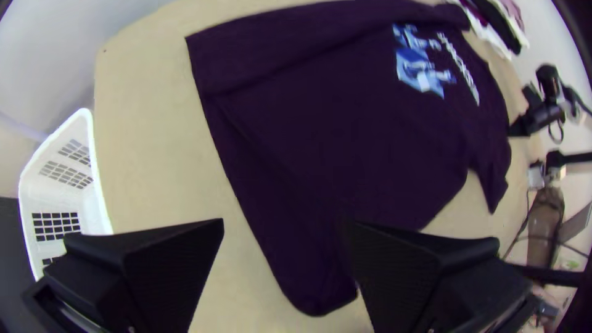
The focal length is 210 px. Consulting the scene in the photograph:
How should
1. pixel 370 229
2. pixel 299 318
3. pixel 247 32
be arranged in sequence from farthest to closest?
1. pixel 247 32
2. pixel 299 318
3. pixel 370 229

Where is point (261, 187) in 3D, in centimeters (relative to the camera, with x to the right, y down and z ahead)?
(-2.3, 1.9, 24.7)

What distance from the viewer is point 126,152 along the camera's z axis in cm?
24.6

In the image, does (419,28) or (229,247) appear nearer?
(229,247)

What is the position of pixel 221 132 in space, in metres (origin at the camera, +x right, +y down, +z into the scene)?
(-0.074, -0.047, 0.253)

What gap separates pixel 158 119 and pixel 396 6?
1.632ft

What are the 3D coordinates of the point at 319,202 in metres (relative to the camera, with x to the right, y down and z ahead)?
(0.046, 0.038, 0.247)

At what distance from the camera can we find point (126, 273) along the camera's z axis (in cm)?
4.0

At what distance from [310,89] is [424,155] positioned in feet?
0.625

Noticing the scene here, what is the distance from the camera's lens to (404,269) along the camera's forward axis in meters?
0.056

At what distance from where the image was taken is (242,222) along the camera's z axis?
242mm

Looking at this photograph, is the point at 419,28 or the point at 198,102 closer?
the point at 198,102

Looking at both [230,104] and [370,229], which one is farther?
[230,104]

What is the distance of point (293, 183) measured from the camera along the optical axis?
0.816ft

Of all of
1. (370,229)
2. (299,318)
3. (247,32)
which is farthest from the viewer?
(247,32)

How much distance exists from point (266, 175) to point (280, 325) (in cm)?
20.1

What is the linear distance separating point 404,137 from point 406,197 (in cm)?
8.4

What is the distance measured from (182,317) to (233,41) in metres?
0.327

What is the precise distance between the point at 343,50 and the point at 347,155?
0.163 metres

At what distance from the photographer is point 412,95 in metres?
0.271

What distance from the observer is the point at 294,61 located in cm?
26.8

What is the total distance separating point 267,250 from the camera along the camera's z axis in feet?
0.783

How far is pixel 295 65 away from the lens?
267 millimetres
